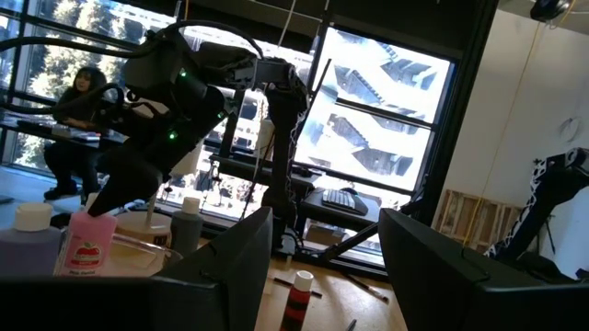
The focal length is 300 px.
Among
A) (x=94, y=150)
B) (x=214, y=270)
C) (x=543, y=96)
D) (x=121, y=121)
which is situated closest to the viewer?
(x=214, y=270)

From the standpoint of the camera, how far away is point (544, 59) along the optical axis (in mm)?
3044

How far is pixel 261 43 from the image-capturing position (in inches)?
129.43

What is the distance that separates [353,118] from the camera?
11.351 feet

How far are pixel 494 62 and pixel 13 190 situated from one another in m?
4.96

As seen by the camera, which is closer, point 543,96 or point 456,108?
point 456,108

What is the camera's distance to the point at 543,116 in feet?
10.10

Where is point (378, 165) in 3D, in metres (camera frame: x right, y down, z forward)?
(0.951, -0.040, 3.485)

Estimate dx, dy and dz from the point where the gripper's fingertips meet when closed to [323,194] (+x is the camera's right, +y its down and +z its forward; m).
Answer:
(0.109, 0.099, 1.252)

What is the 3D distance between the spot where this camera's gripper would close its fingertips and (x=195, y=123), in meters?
0.30

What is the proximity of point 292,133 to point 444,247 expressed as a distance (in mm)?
597

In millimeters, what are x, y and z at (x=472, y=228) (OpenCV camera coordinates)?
(1985, 680, 3350)

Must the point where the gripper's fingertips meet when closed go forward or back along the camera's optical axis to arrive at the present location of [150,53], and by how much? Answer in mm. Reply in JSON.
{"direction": "forward", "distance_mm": 205}

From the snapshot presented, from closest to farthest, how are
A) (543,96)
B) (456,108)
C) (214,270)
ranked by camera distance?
(214,270) → (456,108) → (543,96)

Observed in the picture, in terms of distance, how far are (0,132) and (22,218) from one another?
432.3 cm

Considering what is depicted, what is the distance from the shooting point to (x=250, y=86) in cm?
40.9

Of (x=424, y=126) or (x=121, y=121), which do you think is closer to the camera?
(x=121, y=121)

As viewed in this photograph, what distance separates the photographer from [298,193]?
1.21m

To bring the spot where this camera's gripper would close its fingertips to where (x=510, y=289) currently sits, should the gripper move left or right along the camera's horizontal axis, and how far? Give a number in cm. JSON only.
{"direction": "right", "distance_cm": 2.6}

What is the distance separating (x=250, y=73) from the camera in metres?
0.40

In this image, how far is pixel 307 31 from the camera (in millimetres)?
3300

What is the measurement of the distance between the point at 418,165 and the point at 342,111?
107.6 centimetres

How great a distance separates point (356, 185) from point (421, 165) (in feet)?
2.56

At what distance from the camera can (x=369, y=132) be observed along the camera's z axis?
3464 millimetres

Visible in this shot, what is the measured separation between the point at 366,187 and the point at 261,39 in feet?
6.72

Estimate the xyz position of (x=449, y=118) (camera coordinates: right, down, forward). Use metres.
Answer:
(0.380, -0.126, 0.741)
